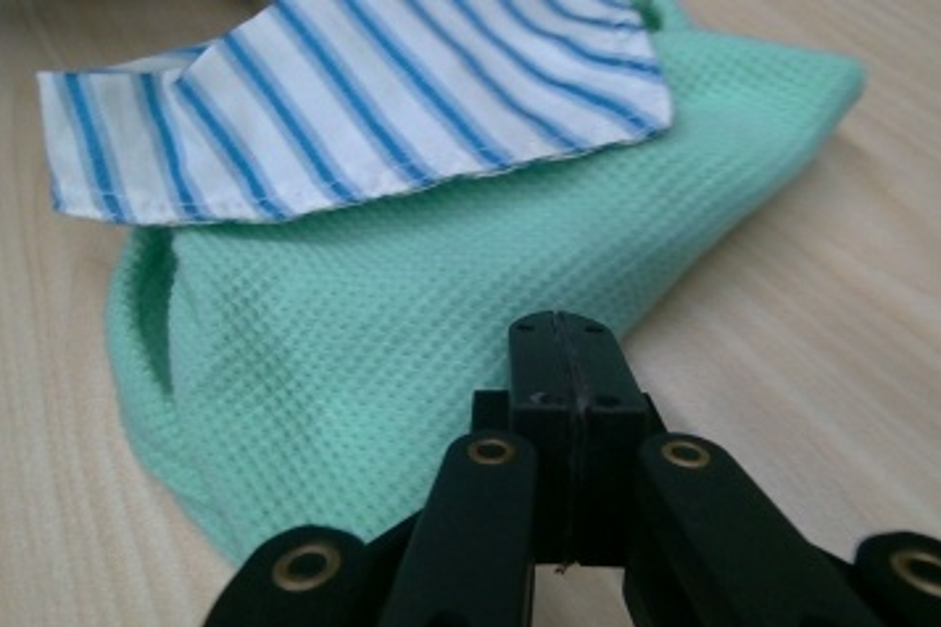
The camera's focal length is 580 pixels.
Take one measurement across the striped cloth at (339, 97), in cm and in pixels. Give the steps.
Actual size: about 12.6 cm
Opposite edges: (50, 162), (645, 30)
Size in the image = sqrt((645 - 50)^2 + (162 - 30)^2) = 609 px
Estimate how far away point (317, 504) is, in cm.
8.4
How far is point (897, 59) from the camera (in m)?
0.163
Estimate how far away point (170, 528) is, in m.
0.118
